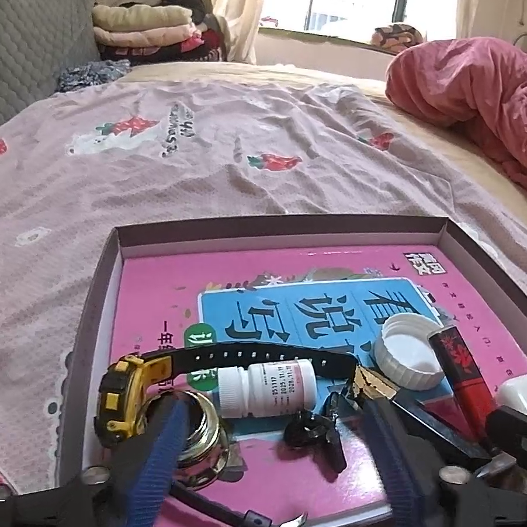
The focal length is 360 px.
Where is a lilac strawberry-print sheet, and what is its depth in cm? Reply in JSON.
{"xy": [120, 153], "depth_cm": 43.1}
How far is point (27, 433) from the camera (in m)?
0.15
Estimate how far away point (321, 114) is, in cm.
64.9
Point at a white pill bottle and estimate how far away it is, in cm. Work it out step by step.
Location: (283, 388)
Edges: (218, 394), (316, 384)
Size in the image = √((316 − 218)² + (394 − 384)²) = 99 px
Physical size ≈ 4.6 cm
Depth = focal length × physical size ÷ size in the image = 360 × 4.6 ÷ 99 = 16.7 cm
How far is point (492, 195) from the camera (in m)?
0.53
